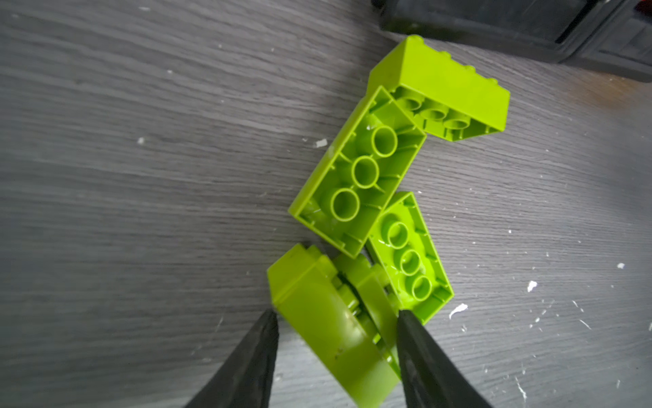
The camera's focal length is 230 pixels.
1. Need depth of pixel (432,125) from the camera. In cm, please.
13.3 centimeters
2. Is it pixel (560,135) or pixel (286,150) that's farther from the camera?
Pixel (560,135)
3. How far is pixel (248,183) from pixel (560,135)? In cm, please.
23.5 centimeters
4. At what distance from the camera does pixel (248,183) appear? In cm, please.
10.1 centimeters
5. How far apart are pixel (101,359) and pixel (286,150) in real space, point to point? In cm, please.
10.4 centimeters
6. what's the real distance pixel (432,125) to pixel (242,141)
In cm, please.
10.4 centimeters
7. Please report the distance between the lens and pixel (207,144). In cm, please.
9.5 centimeters
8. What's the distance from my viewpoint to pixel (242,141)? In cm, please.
10.0 centimeters
